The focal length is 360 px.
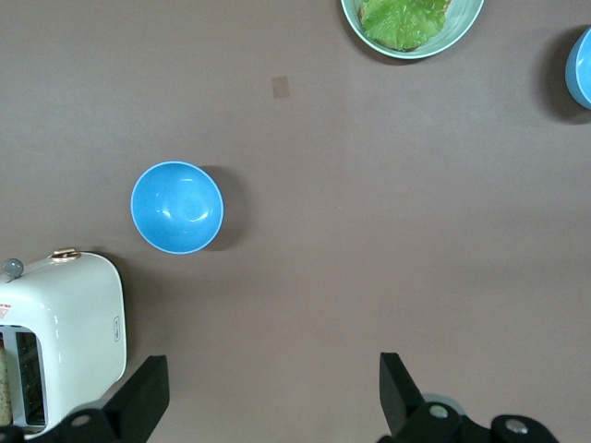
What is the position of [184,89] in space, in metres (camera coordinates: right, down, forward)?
(-0.171, -0.204, 0.533)

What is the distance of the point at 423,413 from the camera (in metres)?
0.103

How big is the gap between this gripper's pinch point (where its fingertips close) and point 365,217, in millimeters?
416

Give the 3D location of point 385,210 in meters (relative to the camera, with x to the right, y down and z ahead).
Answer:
(0.135, -0.022, 0.554)

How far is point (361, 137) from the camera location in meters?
0.536

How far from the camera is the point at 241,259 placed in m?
0.577

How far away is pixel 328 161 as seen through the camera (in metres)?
0.544

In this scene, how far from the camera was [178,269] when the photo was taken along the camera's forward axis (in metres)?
0.585

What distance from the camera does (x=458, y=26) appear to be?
0.491 meters

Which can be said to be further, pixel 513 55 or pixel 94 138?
pixel 94 138

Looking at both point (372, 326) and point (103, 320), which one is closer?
point (103, 320)

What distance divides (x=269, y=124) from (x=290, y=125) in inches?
1.26

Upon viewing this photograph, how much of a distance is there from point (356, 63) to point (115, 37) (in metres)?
0.357

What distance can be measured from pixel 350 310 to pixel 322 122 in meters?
0.302

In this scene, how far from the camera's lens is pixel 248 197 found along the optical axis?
55.9cm

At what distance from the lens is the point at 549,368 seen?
0.590 m

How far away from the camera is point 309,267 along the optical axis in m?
0.575

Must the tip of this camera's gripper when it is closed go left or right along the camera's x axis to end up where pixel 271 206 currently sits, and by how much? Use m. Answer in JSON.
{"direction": "left", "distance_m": 0.032}

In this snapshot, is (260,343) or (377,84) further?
(260,343)

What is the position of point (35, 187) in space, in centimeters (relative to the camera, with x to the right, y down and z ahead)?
(-42.1, -6.0, 56.8)

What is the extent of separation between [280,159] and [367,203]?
0.151 metres

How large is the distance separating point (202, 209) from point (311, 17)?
12.73 inches

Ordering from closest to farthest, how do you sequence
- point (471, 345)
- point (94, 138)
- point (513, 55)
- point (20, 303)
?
point (20, 303)
point (513, 55)
point (94, 138)
point (471, 345)

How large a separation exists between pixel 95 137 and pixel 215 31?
0.805 ft

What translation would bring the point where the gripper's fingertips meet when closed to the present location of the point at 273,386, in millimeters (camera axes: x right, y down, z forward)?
(-32, 215, 450)

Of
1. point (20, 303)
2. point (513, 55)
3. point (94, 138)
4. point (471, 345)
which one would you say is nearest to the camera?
point (20, 303)

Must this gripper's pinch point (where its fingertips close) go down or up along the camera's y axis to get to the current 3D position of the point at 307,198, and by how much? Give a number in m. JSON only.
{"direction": "up", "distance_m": 0.103}
